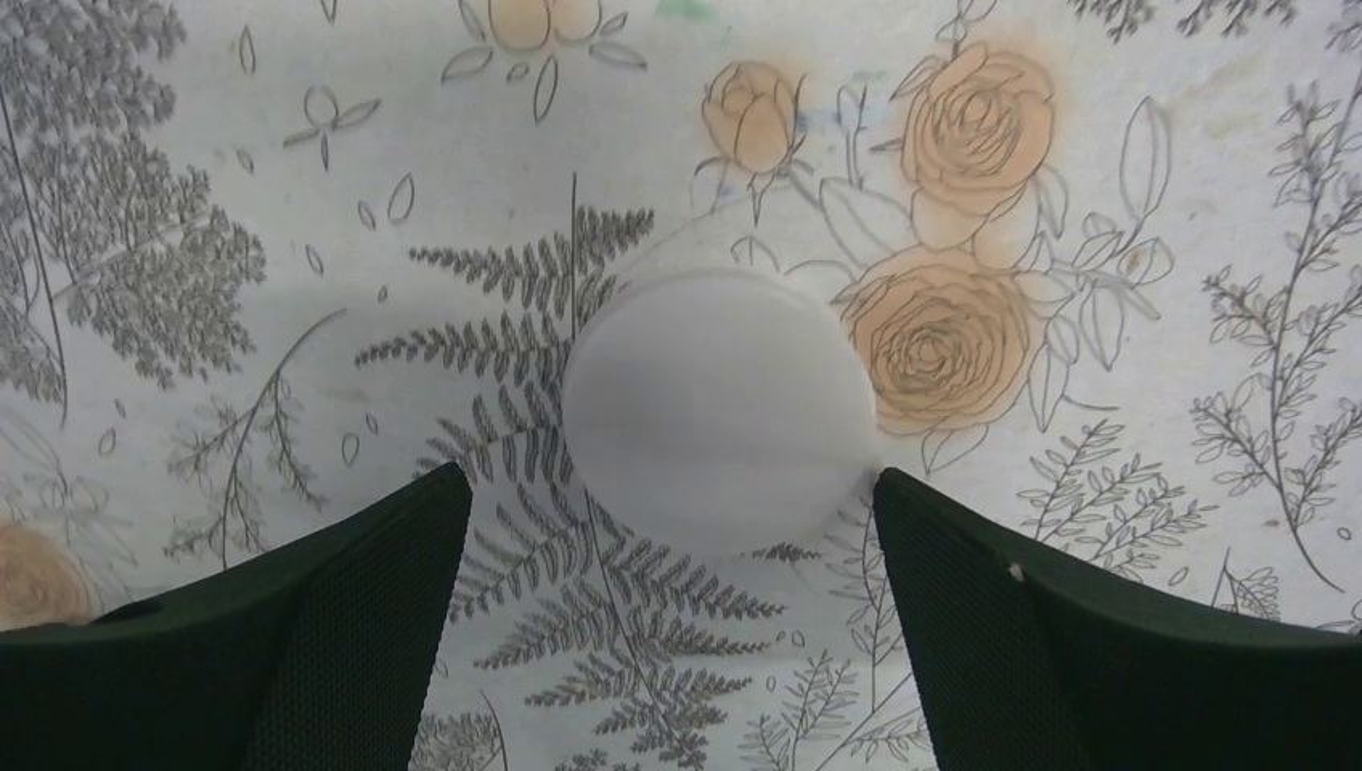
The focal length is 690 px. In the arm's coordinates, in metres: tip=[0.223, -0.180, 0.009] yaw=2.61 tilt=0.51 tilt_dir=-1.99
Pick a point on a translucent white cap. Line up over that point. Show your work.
Translucent white cap: at (721, 437)
Spot straight below the gripper: (674, 479)
Error right in the picture ≈ 0.011 m
Error up in the picture ≈ 0.011 m
Picture right, in the arm's axes = (cos(yaw), sin(yaw)) = (cos(2.61), sin(2.61)) = (-0.862, 0.507)
Picture up, in the arm's axes = (-sin(yaw), cos(yaw)) = (-0.507, -0.862)
Move = error right × picture right + error up × picture up = 0.011 × (-0.862, 0.507) + 0.011 × (-0.507, -0.862) = (-0.015, -0.004) m
Target = tip + move = (0.223, -0.180) + (-0.015, -0.004) = (0.208, -0.184) m
Length of the move = √((-0.015)² + (-0.004)²) = 0.016 m
Lined up to begin with (within 0.02 m)? 0.016 < 0.02, so yes
